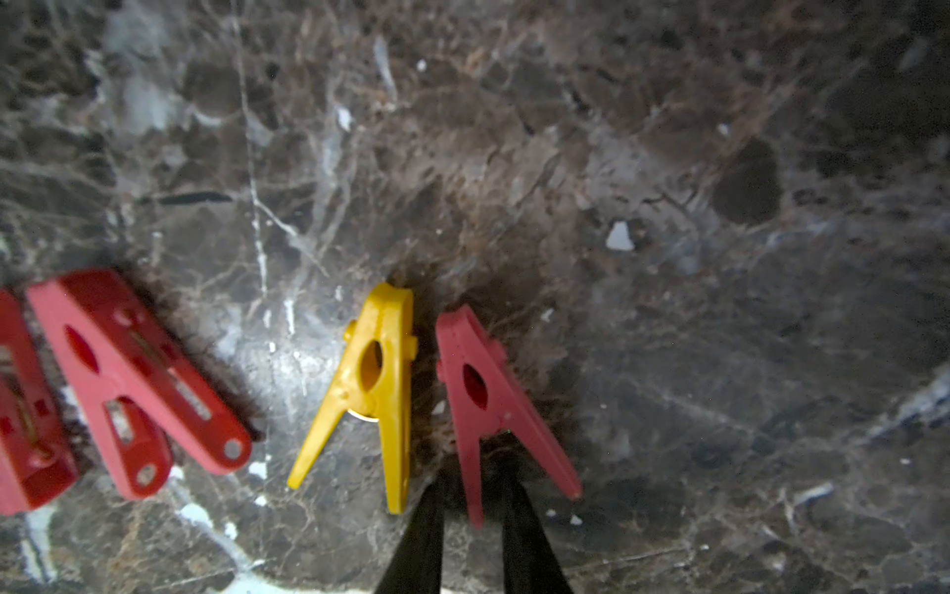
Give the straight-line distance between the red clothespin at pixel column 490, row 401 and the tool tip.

Approx. 3.5 centimeters.

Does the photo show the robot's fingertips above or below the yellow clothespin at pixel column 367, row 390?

Below.

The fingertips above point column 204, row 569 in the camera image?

Yes.

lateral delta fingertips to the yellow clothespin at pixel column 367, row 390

Left by 2.4 centimeters.

